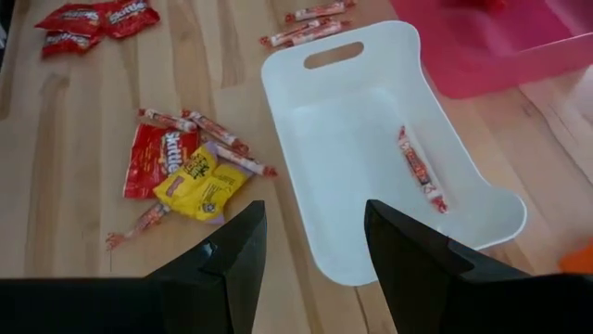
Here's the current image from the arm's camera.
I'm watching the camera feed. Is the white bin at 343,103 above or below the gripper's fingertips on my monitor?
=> Above.
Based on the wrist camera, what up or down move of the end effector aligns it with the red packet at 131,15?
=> Up 10.5 centimeters.
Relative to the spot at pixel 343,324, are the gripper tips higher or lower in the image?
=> Higher.
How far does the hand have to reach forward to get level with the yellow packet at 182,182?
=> 15.7 centimeters.
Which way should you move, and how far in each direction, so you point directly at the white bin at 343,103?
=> Right 4.0 centimeters, up 0.5 centimeters.
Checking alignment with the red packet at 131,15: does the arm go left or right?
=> Left.
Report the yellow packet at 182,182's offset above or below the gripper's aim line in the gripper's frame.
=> Down 5.5 centimeters.
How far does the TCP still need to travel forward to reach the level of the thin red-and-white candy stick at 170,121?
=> 22.2 centimeters.
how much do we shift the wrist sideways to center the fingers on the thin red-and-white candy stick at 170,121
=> Left 14.5 centimeters.
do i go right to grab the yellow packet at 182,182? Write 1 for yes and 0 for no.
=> 0
